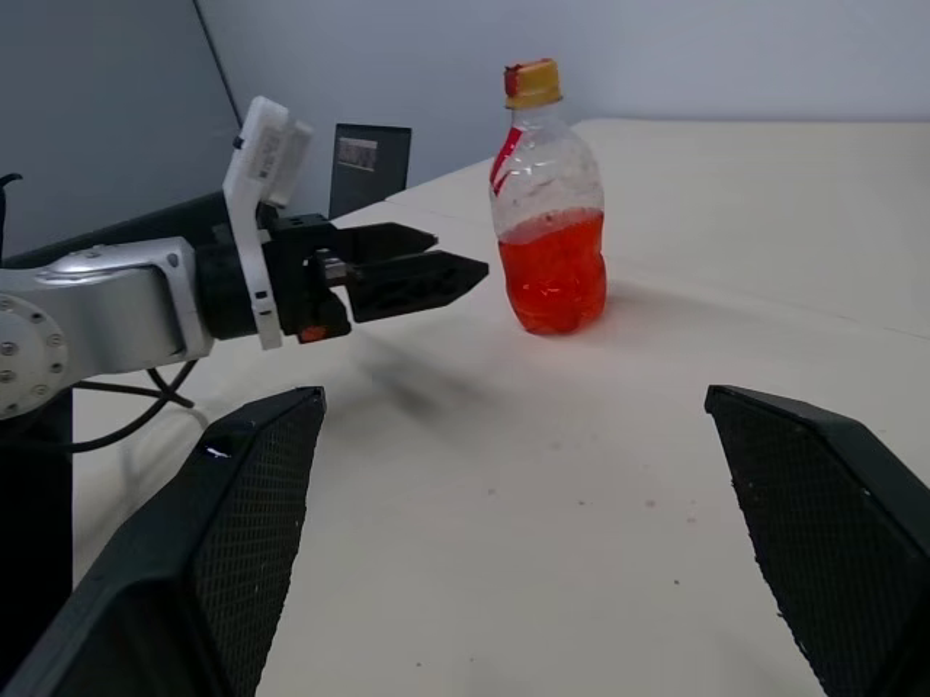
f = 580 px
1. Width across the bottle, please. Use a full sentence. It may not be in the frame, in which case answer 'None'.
The width across the bottle works out to 66 mm.
